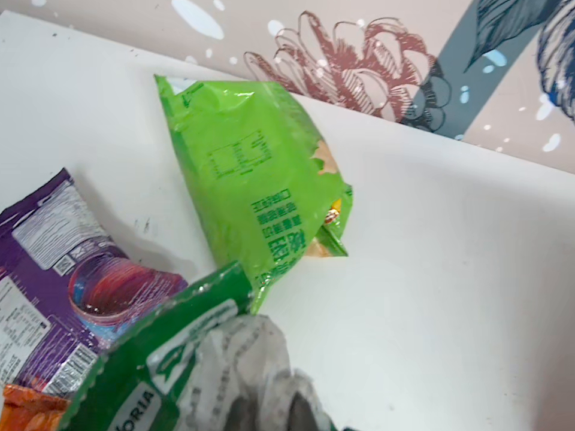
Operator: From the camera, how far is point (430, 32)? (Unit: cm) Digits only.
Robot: 44.5
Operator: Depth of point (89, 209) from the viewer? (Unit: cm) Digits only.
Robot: 33.0
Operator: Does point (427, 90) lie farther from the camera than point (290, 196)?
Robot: yes
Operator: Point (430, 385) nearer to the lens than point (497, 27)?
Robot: yes
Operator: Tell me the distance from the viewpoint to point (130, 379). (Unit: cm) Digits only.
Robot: 10.3
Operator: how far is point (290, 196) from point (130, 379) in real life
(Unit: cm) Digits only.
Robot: 24.0
